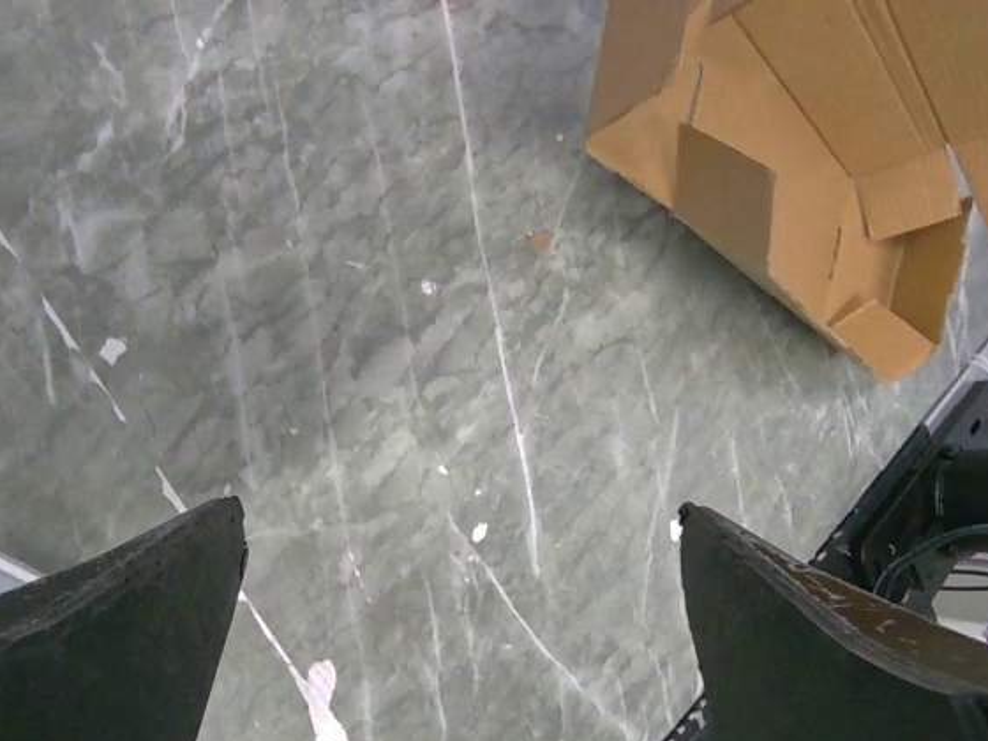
Based on this wrist cam shot, is the box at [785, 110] left of where the TCP is now? True or false?
Answer:
False
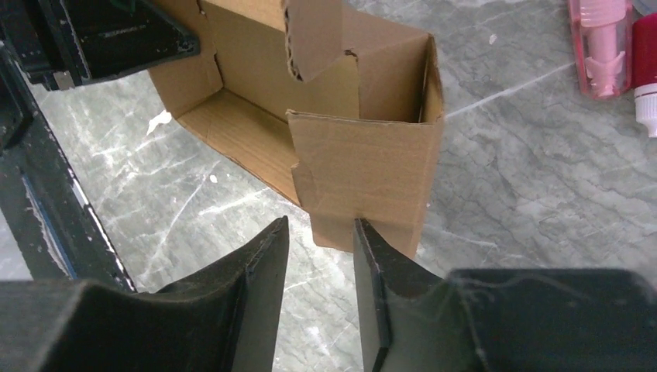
Based on this wrist cam shot, is the pink pen at [600, 17] left of where the TCP is now? True or false?
Answer:
False
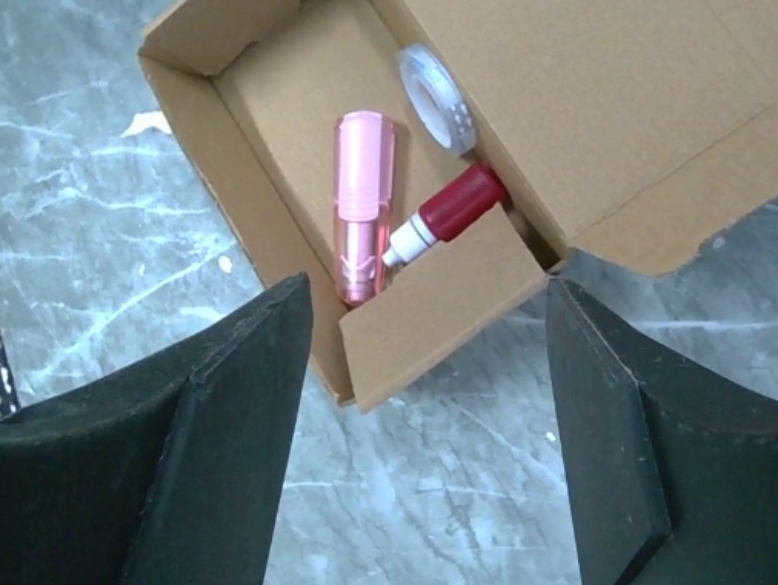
Based on this wrist cam shot, is the pink pen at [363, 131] left of where the TCP is now? True or false?
Answer:
True
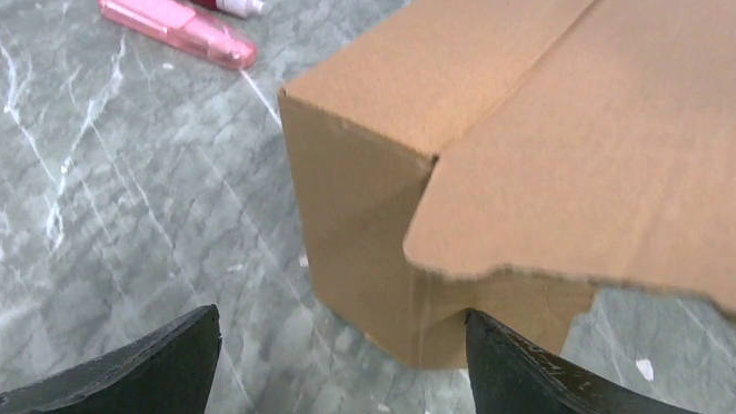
Based on this wrist cam shot, is the box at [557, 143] left of where the TCP is now? True or false?
Answer:
False
